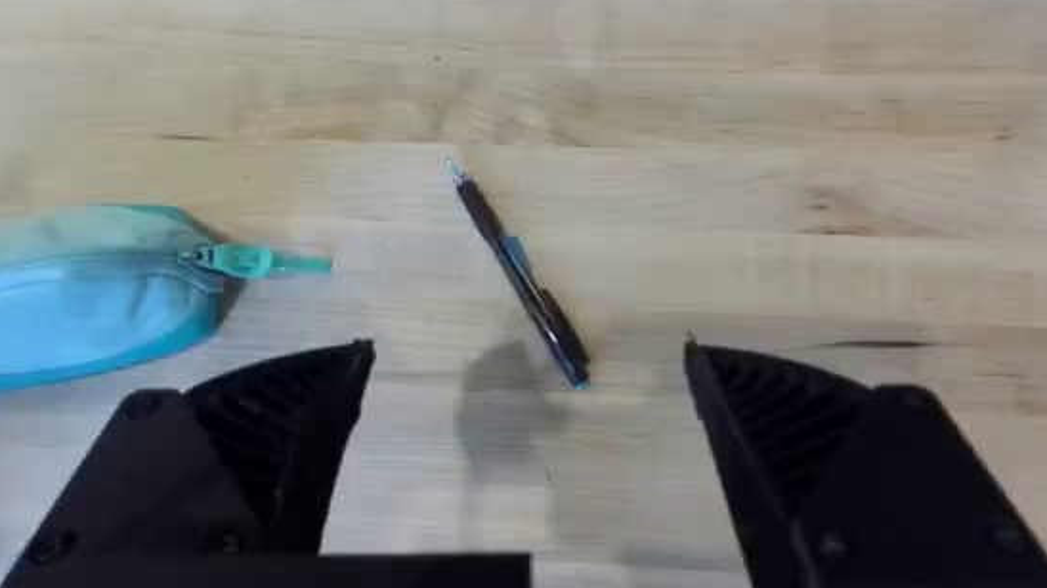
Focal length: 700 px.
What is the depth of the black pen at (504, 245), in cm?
39.3
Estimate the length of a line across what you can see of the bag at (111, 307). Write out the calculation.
Real size ≈ 8.6 cm
Edge pixels: (93, 206), (122, 366)
Size in pixels = √((122 - 93)² + (366 - 206)²) = 163 px
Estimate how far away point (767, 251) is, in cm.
38.0
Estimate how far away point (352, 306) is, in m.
0.392
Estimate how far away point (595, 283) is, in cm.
38.4
